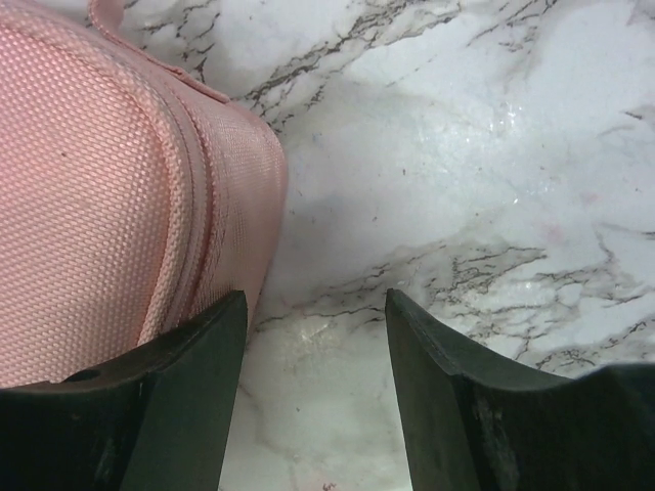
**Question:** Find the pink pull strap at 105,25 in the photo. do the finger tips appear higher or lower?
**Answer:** lower

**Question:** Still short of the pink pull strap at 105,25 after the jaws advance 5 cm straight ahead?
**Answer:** yes

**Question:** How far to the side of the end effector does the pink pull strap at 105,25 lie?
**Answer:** left by 0.097 m

